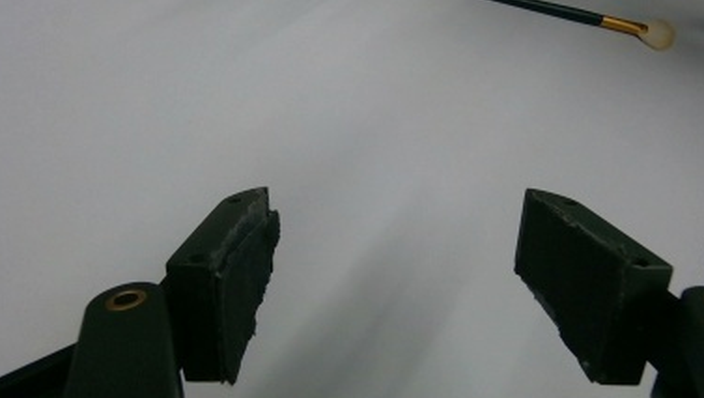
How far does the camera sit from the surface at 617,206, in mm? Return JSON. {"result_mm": 217}
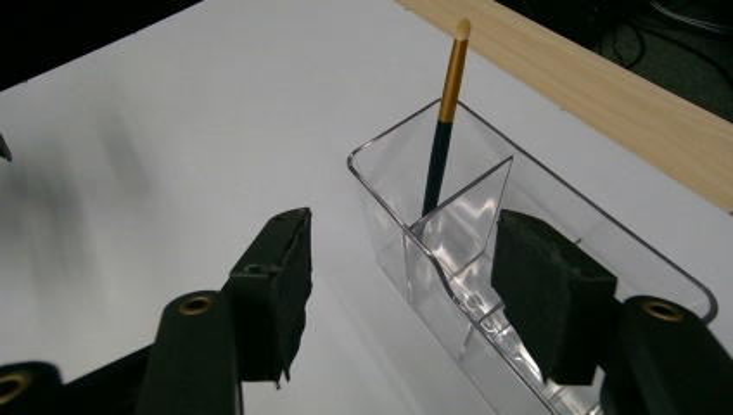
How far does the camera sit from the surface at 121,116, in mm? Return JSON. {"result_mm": 374}
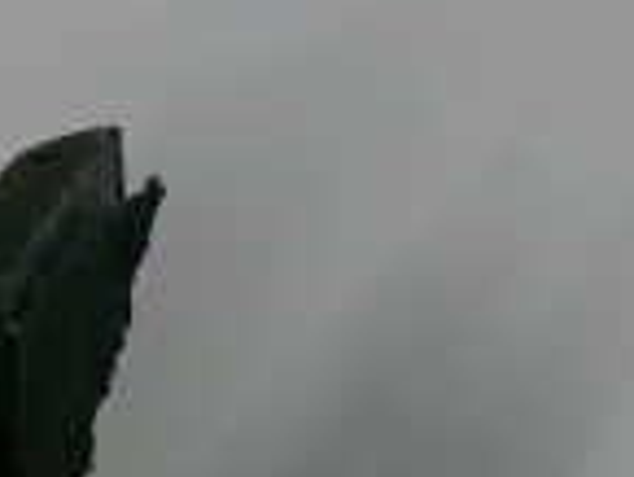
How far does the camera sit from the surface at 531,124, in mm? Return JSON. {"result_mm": 209}
